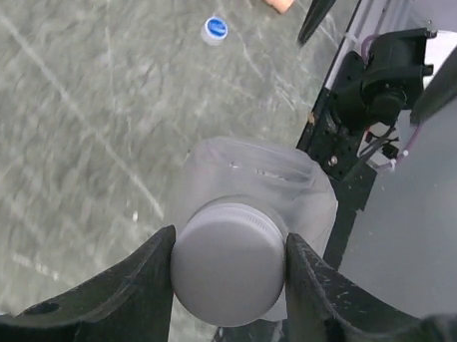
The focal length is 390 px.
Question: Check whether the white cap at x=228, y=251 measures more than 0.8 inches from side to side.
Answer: yes

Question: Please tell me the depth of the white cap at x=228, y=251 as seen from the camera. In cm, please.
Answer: Around 12.8 centimetres.

